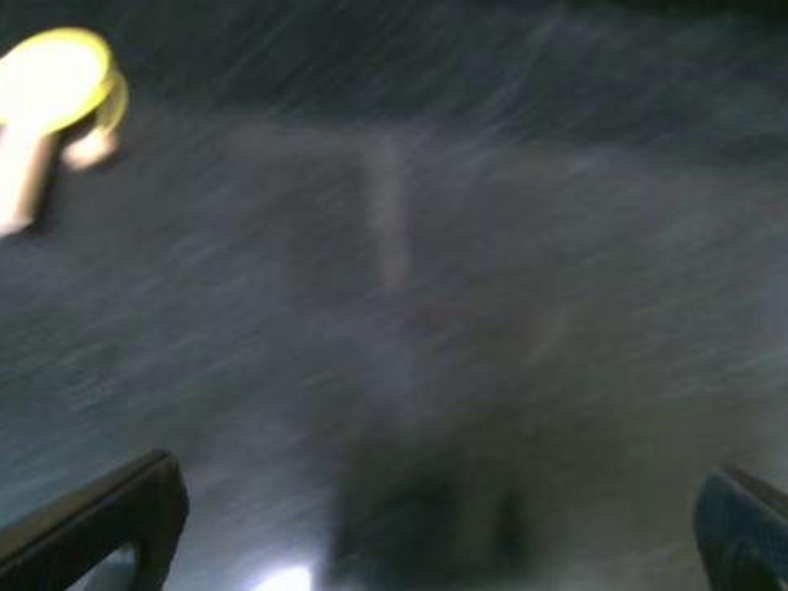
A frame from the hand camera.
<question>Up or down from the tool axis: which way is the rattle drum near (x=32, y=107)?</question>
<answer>In the end effector's frame, the vertical direction toward the rattle drum near (x=32, y=107) is up.</answer>
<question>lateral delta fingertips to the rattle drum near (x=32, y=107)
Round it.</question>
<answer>The left-right offset of the rattle drum near (x=32, y=107) with respect to the end effector is 19 cm to the left.</answer>
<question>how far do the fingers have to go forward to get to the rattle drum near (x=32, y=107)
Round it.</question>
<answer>Depth-wise, along the approach, the rattle drum near (x=32, y=107) lies in front of the fingers by 18 cm.</answer>
